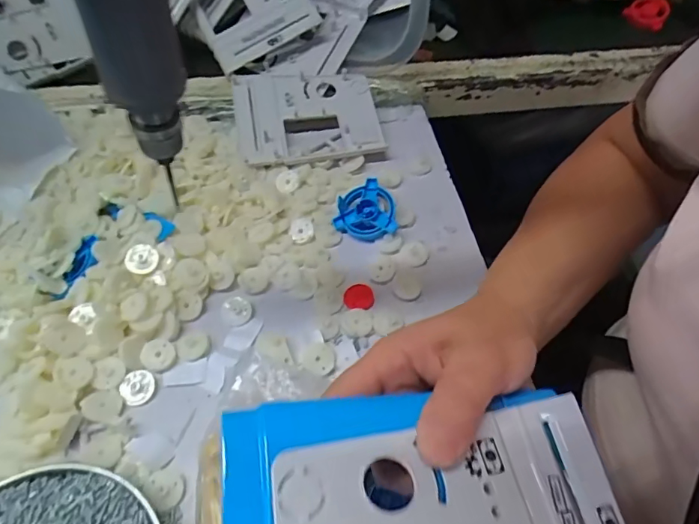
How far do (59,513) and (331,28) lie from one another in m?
0.513

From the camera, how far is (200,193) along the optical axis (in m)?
0.433

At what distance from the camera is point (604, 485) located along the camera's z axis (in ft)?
0.679

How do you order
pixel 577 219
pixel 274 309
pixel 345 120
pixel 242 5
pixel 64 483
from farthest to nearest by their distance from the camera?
pixel 242 5, pixel 345 120, pixel 274 309, pixel 577 219, pixel 64 483

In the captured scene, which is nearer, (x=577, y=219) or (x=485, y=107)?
(x=577, y=219)

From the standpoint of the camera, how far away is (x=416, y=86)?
1.797 ft

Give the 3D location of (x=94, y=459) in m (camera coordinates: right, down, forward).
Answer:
(-0.158, 0.122, 0.304)

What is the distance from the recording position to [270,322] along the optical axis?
0.373 m

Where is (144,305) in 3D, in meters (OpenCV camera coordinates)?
(-0.148, 0.031, 0.355)

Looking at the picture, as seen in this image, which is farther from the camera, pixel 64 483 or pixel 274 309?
pixel 274 309

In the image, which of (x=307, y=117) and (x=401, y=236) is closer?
(x=401, y=236)

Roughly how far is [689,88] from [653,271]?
12.3cm

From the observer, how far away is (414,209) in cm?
45.0

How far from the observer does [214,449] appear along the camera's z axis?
0.933 feet

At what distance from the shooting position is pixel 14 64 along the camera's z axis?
55.9cm

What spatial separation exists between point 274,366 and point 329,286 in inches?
3.39

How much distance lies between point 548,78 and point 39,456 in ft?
1.963

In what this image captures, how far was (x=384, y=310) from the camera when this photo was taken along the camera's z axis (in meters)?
0.380

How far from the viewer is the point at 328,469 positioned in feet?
0.622

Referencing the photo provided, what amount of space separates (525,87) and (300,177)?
0.991 ft

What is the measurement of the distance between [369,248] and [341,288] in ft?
0.162

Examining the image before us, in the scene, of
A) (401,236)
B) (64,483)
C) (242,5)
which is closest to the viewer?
(64,483)

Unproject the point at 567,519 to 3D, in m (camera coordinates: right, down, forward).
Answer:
(0.089, 0.105, 0.199)
